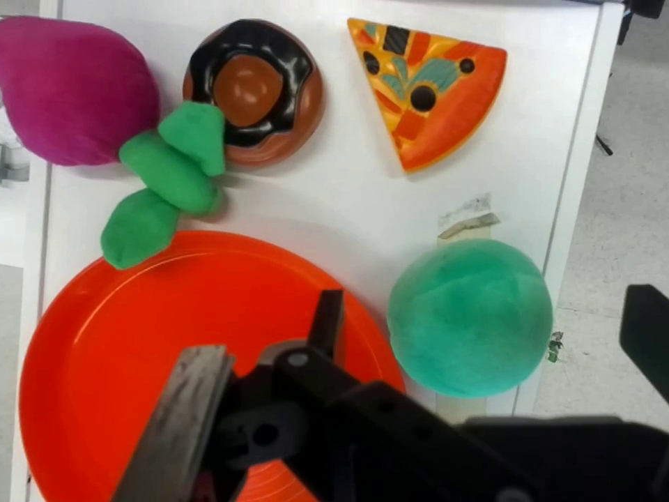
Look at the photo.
<question>To line the toy donut up horizontally with the magenta-pink ball in the image, which way should it not slide, left or right?</question>
<answer>right</answer>
<question>In the camera's view, which way would the toy donut need to slide to line up with the magenta-pink ball: right or left?</question>
<answer>left</answer>
